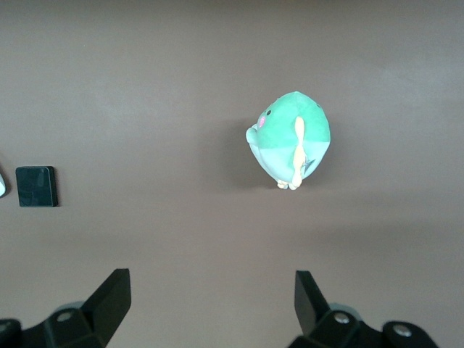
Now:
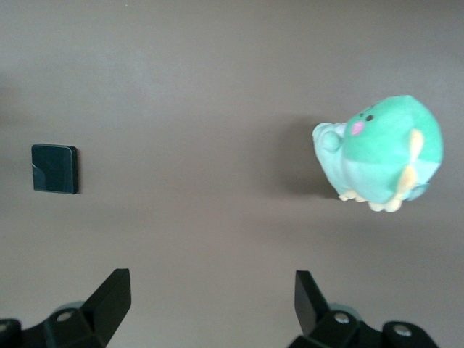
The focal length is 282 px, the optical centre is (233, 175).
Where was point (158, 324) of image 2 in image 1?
[137, 318]
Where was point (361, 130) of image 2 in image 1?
[263, 123]
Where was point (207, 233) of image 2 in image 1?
[171, 230]
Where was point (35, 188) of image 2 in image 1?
[20, 205]
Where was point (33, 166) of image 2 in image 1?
[18, 186]
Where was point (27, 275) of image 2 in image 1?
[19, 284]
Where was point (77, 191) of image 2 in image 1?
[57, 204]
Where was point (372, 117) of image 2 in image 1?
[270, 111]
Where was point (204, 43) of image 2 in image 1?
[150, 68]
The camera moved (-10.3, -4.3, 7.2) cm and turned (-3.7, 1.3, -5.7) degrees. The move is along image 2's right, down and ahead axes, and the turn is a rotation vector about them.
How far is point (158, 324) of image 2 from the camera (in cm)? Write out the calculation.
Match in image 1: (137, 318)
Lens distortion: small
Without the rotation = (137, 318) rotated by (3.7, -1.3, 5.7) degrees = (120, 287)
Shift in x = 120 − 158 = -38 px
Pixels from centre = 120 − 233 = -113 px
Depth = (focal length × move right − pixels from centre × move ahead) ÷ shift = (282 × (-10.3) − (-113) × 7.2) ÷ (-38) = (-2904.6 − (-813.6)) ÷ (-38) = -2091 ÷ (-38) = 55.0 cm
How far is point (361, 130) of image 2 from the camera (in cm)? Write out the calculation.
Match in image 1: (263, 123)
Lens distortion: small
Without the rotation = (263, 123) rotated by (3.7, -1.3, 5.7) degrees = (263, 107)
Shift in x = 263 − 361 = -98 px
Pixels from centre = 263 − 233 = 30 px
Depth = (focal length × move right − pixels from centre × move ahead) ÷ shift = (282 × (-10.3) − 30 × 7.2) ÷ (-98) = (-2904.6 − 216) ÷ (-98) = -3120.6 ÷ (-98) = 31.8 cm
